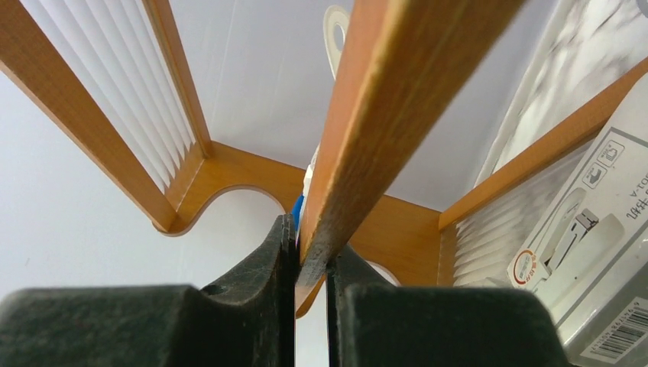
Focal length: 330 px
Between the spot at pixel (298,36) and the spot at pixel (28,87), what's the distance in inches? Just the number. 9.2
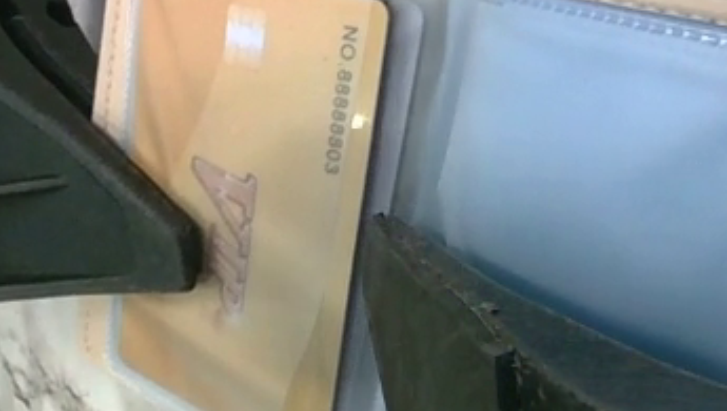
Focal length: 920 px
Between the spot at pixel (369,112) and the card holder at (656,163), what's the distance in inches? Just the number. 1.8
